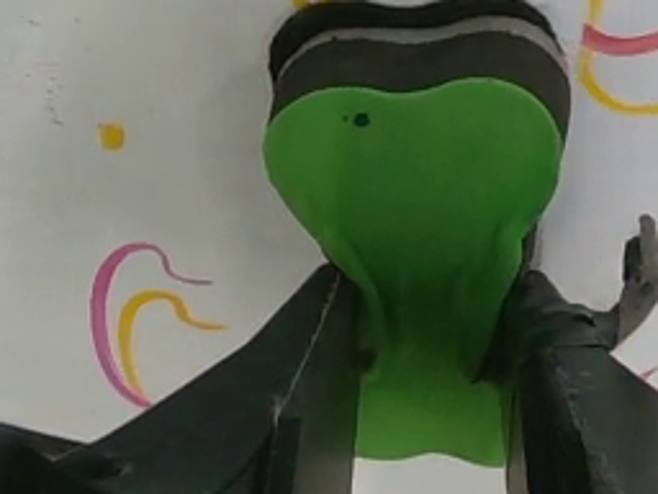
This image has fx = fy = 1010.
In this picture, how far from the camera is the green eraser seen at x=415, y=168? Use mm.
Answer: roughly 121mm
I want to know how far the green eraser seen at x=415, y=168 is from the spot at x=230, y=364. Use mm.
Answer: roughly 33mm
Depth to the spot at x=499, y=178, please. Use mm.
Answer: roughly 120mm
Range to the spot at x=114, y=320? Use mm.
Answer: roughly 173mm
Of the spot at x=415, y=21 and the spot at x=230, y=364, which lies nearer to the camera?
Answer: the spot at x=230, y=364
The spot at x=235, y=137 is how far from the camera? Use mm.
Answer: roughly 145mm
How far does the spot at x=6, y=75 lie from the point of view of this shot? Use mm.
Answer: roughly 146mm
